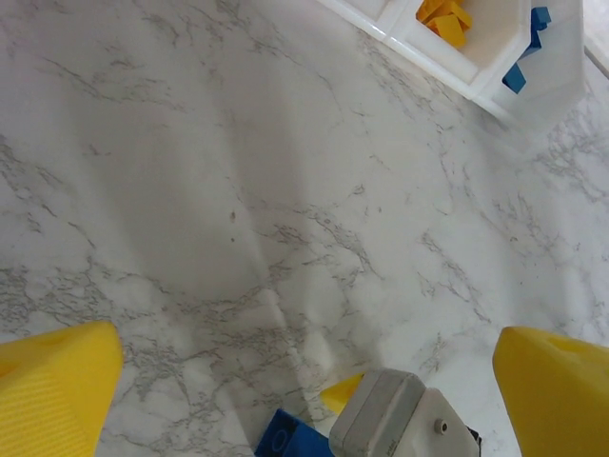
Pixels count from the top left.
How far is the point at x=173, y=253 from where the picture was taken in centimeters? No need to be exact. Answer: approximately 23 centimetres
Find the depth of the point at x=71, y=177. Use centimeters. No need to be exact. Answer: approximately 21 centimetres
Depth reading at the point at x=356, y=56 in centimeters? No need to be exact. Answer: approximately 34 centimetres
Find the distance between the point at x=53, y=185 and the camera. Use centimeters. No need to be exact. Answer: approximately 21 centimetres
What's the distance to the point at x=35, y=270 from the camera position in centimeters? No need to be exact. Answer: approximately 20 centimetres
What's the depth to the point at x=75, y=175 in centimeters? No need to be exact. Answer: approximately 21 centimetres
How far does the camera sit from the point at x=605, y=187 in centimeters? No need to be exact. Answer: approximately 58 centimetres
